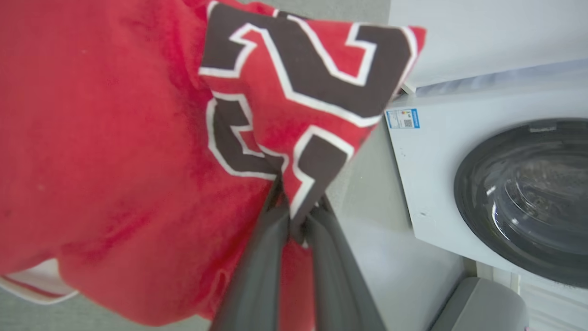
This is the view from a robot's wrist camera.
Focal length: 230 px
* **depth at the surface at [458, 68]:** 652 millimeters
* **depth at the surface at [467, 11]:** 484 millimeters
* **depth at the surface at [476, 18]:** 492 millimeters
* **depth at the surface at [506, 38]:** 513 millimeters
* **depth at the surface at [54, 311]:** 124 millimeters
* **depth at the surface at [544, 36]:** 472 millimeters
